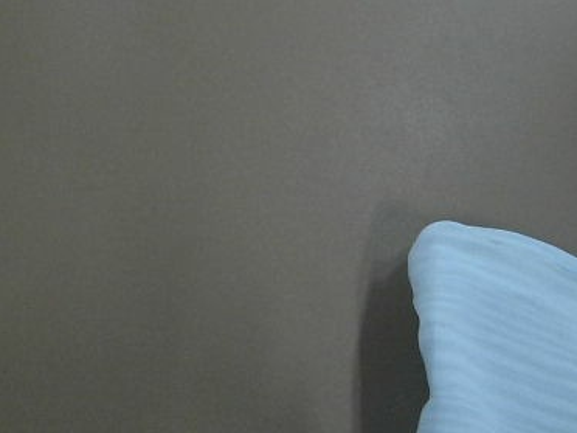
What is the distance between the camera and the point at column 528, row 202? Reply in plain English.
263 millimeters from the camera.
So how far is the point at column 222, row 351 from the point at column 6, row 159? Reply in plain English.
Straight line: 83 millimeters.
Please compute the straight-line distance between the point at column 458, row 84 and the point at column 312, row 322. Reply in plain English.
115 millimeters or so.
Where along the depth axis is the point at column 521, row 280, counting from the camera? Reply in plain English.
That's 245 millimeters.
